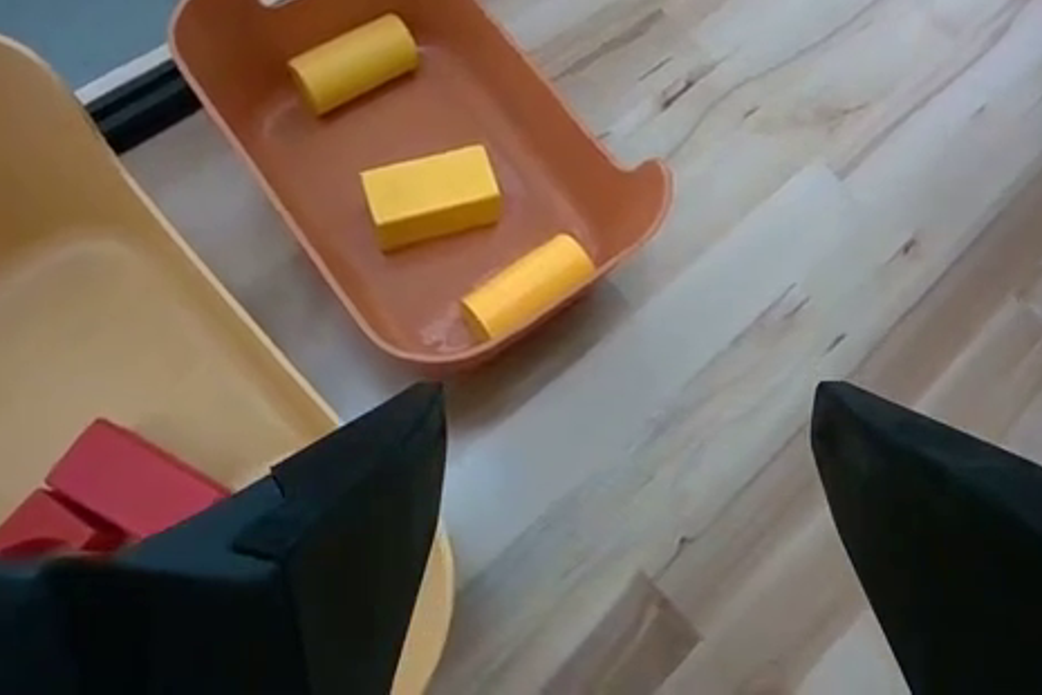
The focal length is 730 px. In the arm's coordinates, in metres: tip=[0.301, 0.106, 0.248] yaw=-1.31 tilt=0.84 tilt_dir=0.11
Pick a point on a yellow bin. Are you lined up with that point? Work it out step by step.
Yellow bin: pixel (19, 314)
Where the gripper would land if lowered vertically: (496, 587)
Gap right in the image ≈ -0.220 m
Gap up in the image ≈ 0.107 m
Image right, in the arm's axes = (cos(yaw), sin(yaw)) = (cos(-1.31), sin(-1.31)) = (0.258, -0.966)
Image up, in the arm's axes = (-sin(yaw), cos(yaw)) = (0.966, 0.258)
Move = gap right · image right + gap up · image up = -0.220 · (0.258, -0.966) + 0.107 · (0.966, 0.258) = (0.047, 0.240) m
Target = tip + move = (0.301, 0.106) + (0.047, 0.240) = (0.348, 0.346) m
Distance to move = √(0.047² + 0.240²) = 0.245 m
Lined up (within 0.02 m)? 0.245 ≥ 0.02, so no
